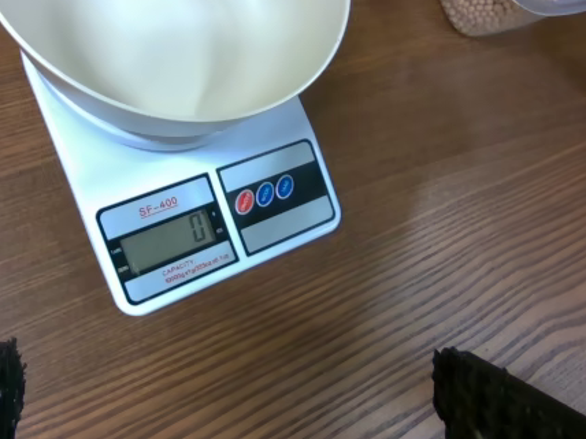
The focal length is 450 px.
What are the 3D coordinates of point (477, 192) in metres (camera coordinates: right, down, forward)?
(0.144, -0.022, 0.370)

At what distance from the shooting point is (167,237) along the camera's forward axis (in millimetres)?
243

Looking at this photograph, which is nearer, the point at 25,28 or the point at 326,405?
the point at 25,28

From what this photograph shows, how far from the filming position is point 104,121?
0.628 feet

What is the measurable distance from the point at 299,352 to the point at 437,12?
30.3 cm

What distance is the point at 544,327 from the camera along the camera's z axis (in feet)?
1.227

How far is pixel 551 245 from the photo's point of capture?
0.394 meters

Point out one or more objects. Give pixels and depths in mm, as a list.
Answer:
- empty white bowl (170, 34): 242 mm
- white scale (211, 226): 255 mm

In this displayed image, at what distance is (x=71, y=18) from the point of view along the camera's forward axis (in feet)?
0.711

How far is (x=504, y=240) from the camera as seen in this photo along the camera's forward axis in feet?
1.224

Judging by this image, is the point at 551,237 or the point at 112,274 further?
the point at 551,237

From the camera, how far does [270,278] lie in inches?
11.18

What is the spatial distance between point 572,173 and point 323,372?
11.69 inches

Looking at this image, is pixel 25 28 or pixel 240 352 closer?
pixel 25 28

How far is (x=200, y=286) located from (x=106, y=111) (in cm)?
11.6

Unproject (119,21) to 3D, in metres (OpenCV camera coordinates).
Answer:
(-0.094, -0.108, 0.230)

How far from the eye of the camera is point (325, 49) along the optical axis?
0.209 m
